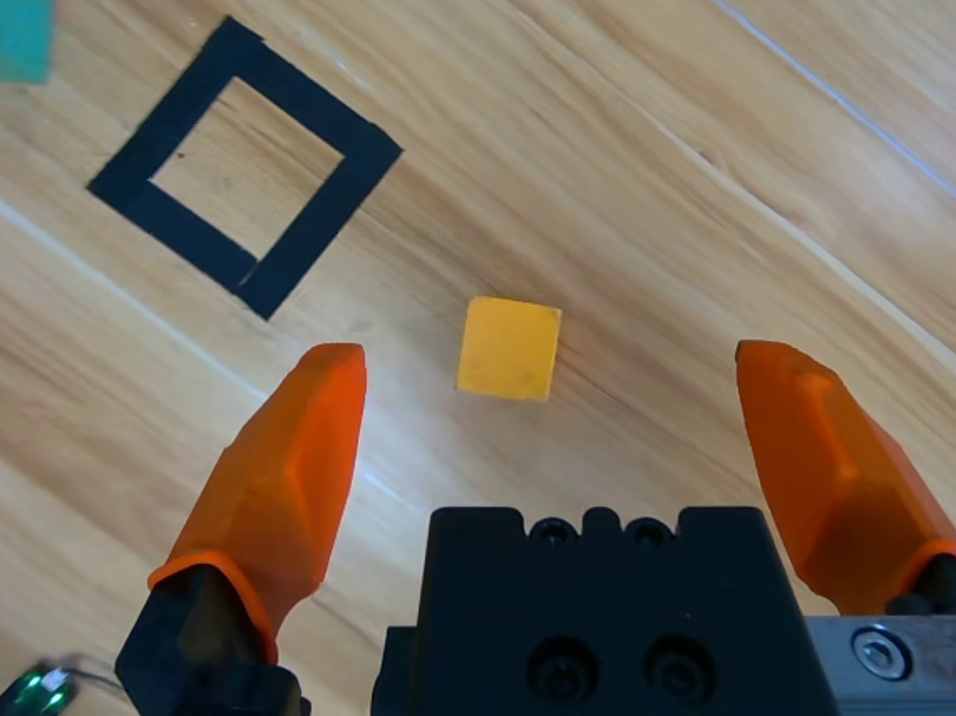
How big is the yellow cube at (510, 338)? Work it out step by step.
True span ≈ 4.3 cm
Endpoints: (501, 397), (517, 301)
Apparent span = √((517 - 501)² + (397 - 301)²) = 97 px
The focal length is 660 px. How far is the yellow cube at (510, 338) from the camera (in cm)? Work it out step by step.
Distance from the camera = focal length · true span / apparent span = 660 · 4.3 / 97 = 29.3 cm
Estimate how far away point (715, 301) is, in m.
0.32
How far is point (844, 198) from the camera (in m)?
0.33
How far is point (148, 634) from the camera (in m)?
0.08
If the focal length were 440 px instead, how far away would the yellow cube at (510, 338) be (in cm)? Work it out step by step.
Distance from the camera = focal length · true span / apparent span = 440 · 4.3 / 97 = 19.5 cm
